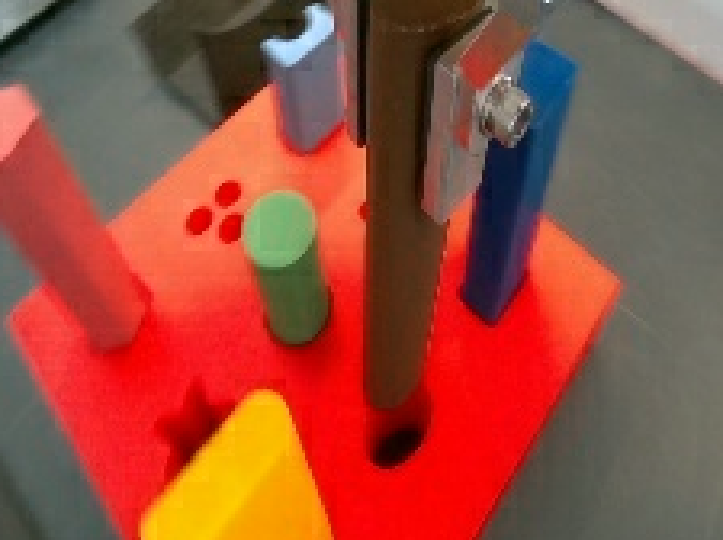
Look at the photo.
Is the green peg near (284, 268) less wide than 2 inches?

yep

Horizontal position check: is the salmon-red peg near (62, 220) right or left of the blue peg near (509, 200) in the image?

left

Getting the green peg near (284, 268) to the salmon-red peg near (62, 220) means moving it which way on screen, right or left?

left

